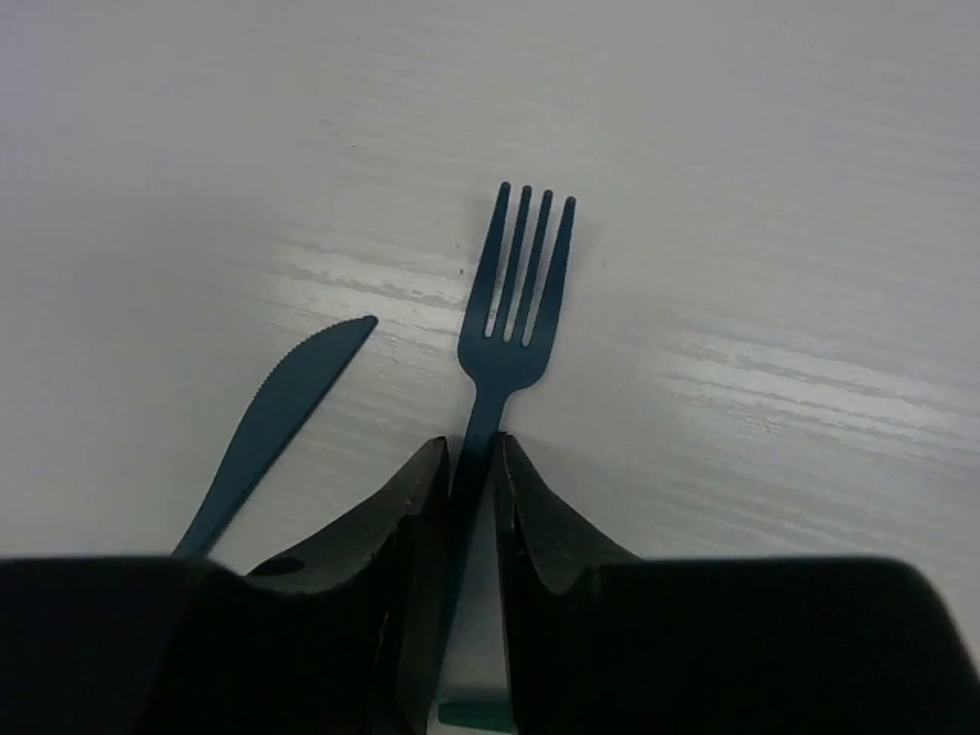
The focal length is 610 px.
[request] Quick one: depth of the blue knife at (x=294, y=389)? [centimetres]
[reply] 15.5 centimetres
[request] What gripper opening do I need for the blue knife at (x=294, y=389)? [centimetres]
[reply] 1.3 centimetres
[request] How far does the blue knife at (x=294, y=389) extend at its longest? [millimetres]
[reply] 74 millimetres
